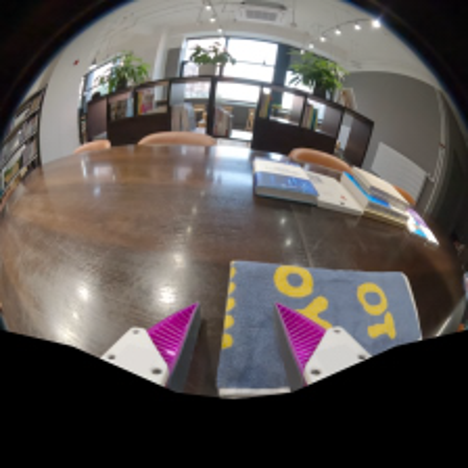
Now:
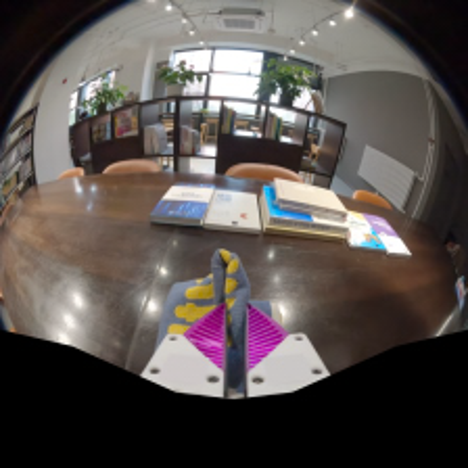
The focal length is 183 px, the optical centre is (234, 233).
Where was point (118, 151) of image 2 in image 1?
[140, 129]
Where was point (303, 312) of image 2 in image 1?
[409, 280]
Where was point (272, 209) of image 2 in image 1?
[365, 194]
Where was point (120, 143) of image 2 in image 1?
[143, 120]
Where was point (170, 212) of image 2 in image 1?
[282, 185]
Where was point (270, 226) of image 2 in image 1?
[366, 209]
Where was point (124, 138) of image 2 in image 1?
[149, 116]
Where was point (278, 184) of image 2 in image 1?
[360, 172]
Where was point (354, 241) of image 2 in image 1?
[410, 228]
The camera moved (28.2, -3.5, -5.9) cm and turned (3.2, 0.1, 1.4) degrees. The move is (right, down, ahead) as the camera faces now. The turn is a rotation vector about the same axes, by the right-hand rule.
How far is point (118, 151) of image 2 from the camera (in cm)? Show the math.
In image 1: (140, 129)
Lens distortion: too large to triangulate
Depth by eye ≈ 144.2 cm
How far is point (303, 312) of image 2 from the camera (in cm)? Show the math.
In image 1: (409, 280)
Lens distortion: too large to triangulate
Depth by eye ≈ 30.9 cm
